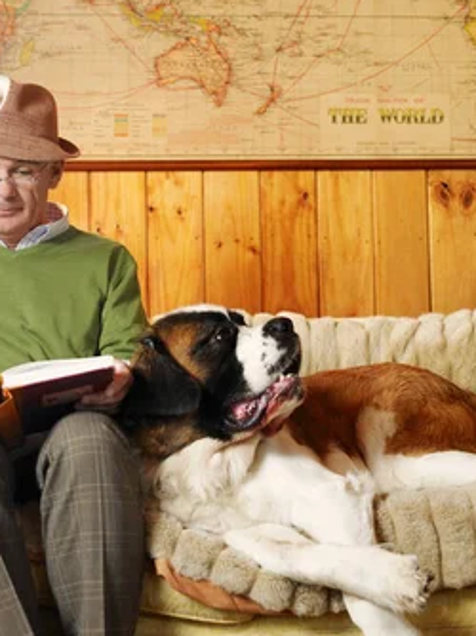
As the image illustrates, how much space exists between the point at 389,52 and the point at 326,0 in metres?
0.22

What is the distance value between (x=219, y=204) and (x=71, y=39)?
590 millimetres

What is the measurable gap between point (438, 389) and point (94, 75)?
139cm

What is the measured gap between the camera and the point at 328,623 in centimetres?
191

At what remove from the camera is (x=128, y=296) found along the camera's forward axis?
2.20m

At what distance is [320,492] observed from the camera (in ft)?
6.18

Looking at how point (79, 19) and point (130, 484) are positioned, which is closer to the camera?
point (130, 484)

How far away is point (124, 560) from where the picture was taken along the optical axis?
176cm

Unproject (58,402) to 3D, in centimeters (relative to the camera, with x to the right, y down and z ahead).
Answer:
(-27, 13, 178)

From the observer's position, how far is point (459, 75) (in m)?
3.15

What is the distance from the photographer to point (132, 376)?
1.88 metres

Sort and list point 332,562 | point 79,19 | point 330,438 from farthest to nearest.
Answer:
point 79,19 > point 330,438 > point 332,562

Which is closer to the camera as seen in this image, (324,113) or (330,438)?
(330,438)

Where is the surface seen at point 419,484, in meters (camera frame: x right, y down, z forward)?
(0.32, 0.30, 2.09)

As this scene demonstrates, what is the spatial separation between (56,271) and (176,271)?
37.2 inches

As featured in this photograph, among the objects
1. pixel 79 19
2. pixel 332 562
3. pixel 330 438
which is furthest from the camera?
pixel 79 19

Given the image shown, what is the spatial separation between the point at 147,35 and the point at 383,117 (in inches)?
26.4

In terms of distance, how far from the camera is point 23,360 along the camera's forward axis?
6.87 feet

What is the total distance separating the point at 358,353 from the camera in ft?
8.75

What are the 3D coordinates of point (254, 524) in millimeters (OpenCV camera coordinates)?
(26, 333, 1904)

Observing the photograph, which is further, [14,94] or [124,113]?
[124,113]

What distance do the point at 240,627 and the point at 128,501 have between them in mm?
307

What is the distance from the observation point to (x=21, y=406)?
1731 millimetres
